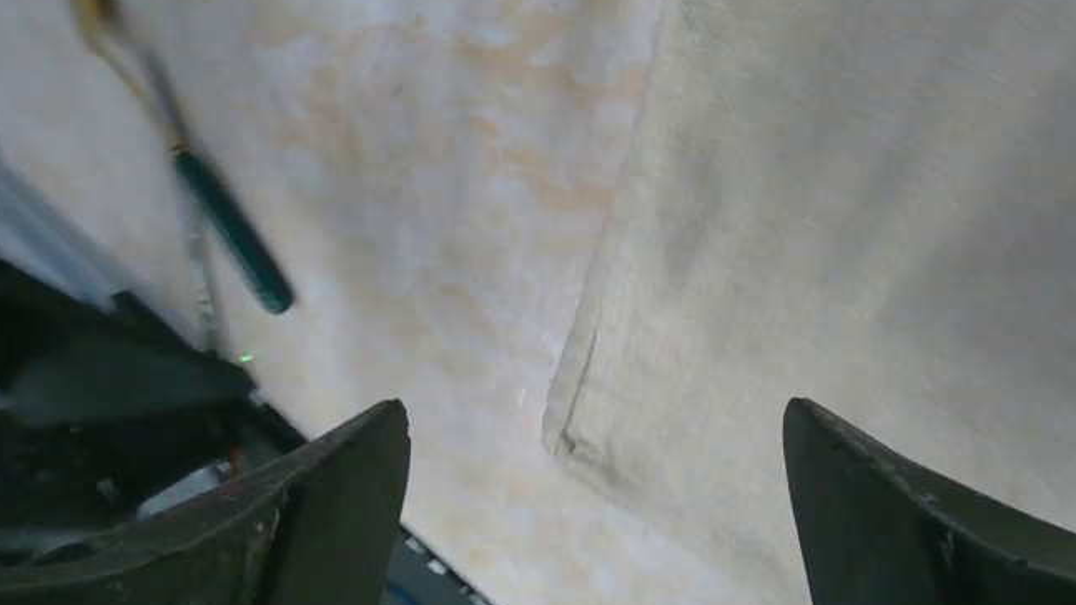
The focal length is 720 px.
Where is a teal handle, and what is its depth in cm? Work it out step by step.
Position in the image: (260, 268)
Edges: (183, 149), (286, 310)
Apparent size = √((286 - 183)² + (310 - 149)²) = 191 px
True size ≈ 8.6 cm
Depth = focal length · true size / apparent size = 720 · 8.6 / 191 = 32.4 cm
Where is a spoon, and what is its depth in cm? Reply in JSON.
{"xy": [98, 17], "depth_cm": 32.5}
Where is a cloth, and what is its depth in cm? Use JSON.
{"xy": [965, 218], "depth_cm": 15.1}
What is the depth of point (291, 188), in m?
0.30
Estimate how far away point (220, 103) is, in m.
0.30
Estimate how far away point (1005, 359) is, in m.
0.16
